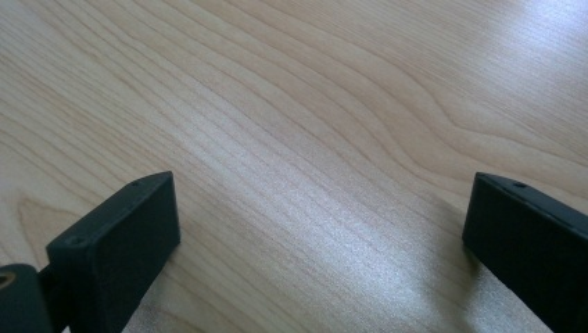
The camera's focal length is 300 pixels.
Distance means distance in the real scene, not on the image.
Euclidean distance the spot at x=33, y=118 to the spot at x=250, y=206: 9.7 cm.
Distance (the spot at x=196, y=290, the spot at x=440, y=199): 8.5 cm.
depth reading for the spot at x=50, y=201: 10.4 cm.
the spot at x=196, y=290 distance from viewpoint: 9.1 cm.
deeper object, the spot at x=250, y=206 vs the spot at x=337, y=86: The spot at x=337, y=86.
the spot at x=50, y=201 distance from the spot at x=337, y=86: 11.5 cm.
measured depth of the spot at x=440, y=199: 10.4 cm.
